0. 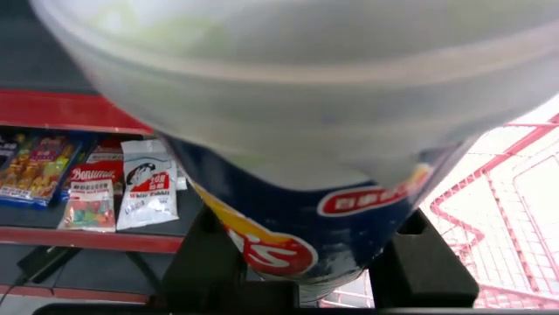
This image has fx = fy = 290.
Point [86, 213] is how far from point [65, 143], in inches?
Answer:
9 inches.
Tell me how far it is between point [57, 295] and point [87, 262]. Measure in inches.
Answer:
5 inches.
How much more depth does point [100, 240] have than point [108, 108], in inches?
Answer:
14 inches.
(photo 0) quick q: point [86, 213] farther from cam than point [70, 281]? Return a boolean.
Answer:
False
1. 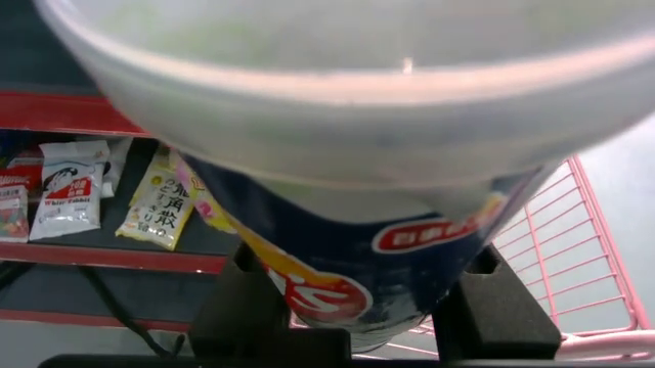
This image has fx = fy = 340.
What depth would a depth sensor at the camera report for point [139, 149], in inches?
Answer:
33 inches.
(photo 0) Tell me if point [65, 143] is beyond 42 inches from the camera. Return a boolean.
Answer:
False
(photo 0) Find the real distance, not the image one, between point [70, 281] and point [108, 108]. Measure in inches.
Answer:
39 inches.
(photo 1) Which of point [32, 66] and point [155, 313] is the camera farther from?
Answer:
Point [155, 313].
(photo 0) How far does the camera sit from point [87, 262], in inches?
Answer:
41 inches.
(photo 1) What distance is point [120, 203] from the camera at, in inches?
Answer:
30 inches.
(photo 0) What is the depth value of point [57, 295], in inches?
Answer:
39 inches.
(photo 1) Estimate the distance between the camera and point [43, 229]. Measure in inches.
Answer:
28 inches.
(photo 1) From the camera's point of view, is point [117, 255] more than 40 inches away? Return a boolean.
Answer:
False
